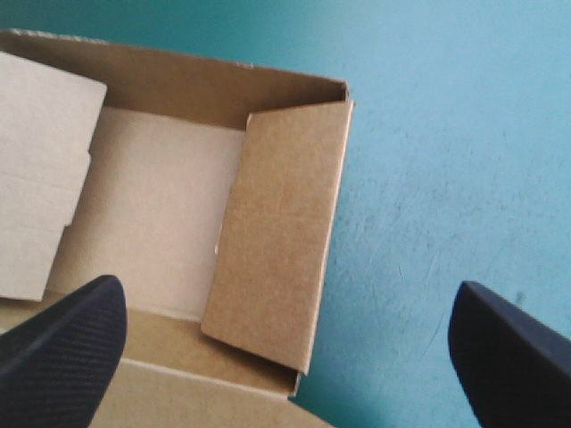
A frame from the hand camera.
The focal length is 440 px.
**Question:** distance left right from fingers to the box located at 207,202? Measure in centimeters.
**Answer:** Best guess: 7.1 cm left.

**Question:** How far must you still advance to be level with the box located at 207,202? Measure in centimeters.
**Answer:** The box located at 207,202: 26.0 cm.

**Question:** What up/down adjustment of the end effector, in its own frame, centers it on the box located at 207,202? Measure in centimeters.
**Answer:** Move 7.3 cm down.

